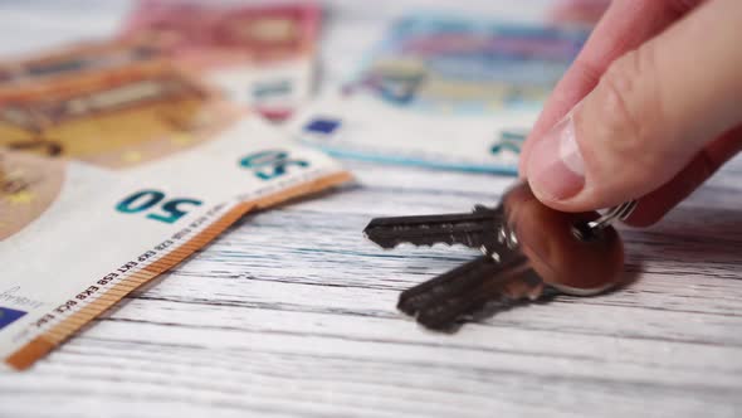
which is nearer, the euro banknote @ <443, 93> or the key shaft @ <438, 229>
The key shaft
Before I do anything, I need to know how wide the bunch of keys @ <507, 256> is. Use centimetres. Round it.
Approximately 2 centimetres
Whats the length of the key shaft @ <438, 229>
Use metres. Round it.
Approximately 0.03 metres
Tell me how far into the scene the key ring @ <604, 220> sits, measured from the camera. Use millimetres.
Approximately 222 millimetres
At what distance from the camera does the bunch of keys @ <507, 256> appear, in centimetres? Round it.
Approximately 22 centimetres
